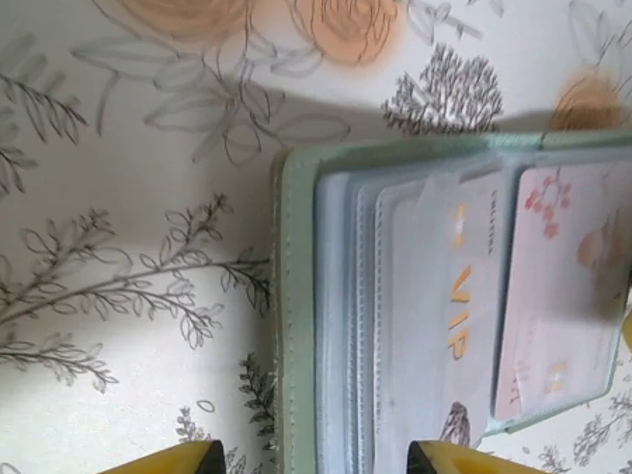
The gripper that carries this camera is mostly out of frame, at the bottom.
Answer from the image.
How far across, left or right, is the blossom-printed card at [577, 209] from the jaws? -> Right: 8.4 cm
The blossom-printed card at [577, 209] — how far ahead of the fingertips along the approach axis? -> 9.5 cm
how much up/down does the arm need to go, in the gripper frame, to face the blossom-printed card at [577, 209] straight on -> Up: 1.2 cm
